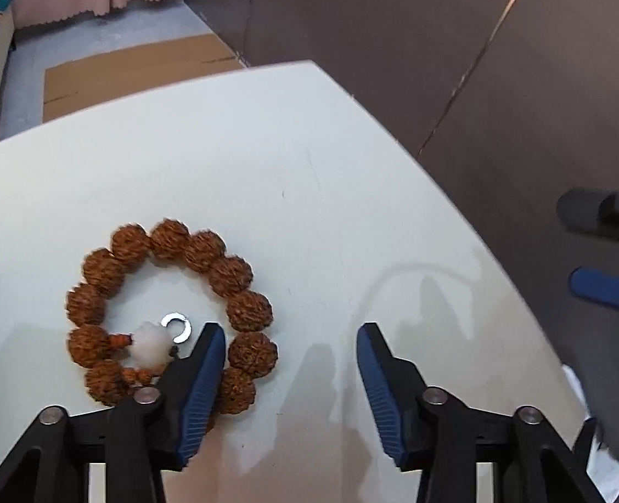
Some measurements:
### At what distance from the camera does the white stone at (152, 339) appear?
Maybe 0.115 m.

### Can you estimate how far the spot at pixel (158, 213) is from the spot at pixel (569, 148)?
They're about 0.515 m apart.

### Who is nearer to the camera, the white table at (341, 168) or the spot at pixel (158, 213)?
Closer: the spot at pixel (158, 213)

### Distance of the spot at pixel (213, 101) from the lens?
Its depth is about 0.206 m.

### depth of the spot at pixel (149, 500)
Depth: 0.044 m.

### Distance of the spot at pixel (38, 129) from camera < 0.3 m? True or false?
True

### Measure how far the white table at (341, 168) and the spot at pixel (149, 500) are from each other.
The distance is about 0.190 m.

